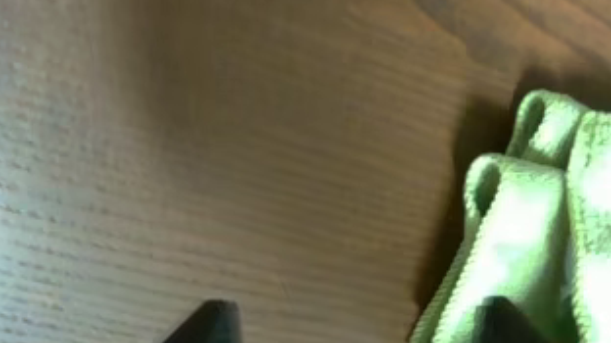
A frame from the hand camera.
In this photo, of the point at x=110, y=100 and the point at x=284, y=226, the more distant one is the point at x=284, y=226.
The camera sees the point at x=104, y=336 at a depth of 192 millimetres.
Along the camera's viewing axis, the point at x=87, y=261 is 185 millimetres out.
